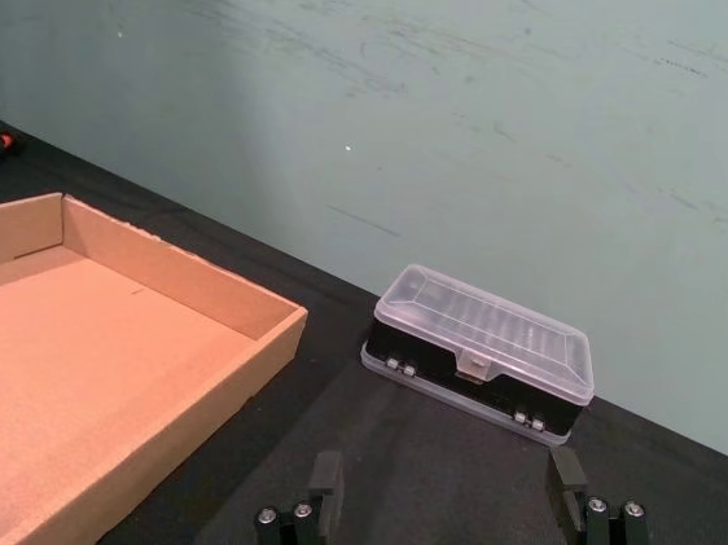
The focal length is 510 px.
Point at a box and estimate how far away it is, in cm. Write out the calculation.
Position in the image: (499, 360)
Opposite edges: (376, 309), (591, 399)
Size in the image = √((591 − 376)² + (399 − 309)²) = 233 px
Real size ≈ 15.1 cm
Distance from the camera = focal length × real size ÷ size in the image = 510 × 15.1 ÷ 233 = 33.1 cm
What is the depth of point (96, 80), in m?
0.805
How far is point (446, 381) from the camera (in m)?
0.345
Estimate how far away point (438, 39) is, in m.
0.611
